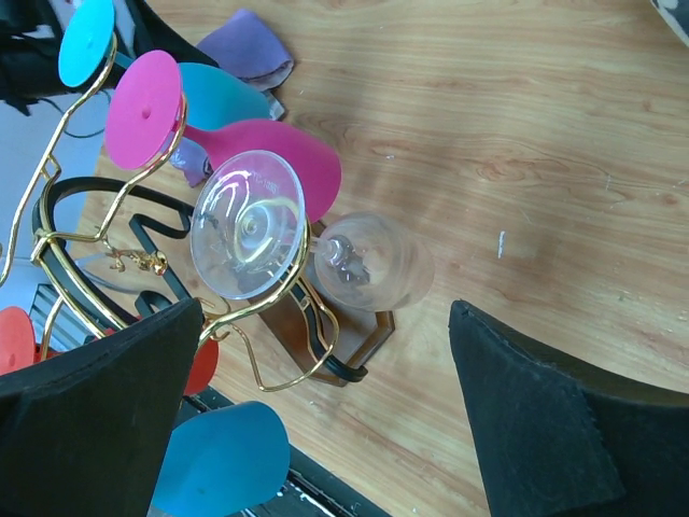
[INFO] the spot at <629, 56> z-depth (cm): 36.5
[INFO] closest to lens, the spot at <484, 102> or the spot at <561, 340>: spot at <561, 340>
[INFO] d(the spot at <493, 293>, the spot at <546, 457>) (cm): 33.5
[INFO] depth reading for the spot at <546, 457> (cm): 8.1
[INFO] distance from camera to the spot at <493, 293> (cm): 39.9
[INFO] depth at the spot at <129, 123> (cm): 25.9
[INFO] the spot at <644, 238> depth from viewpoint (cm): 34.5
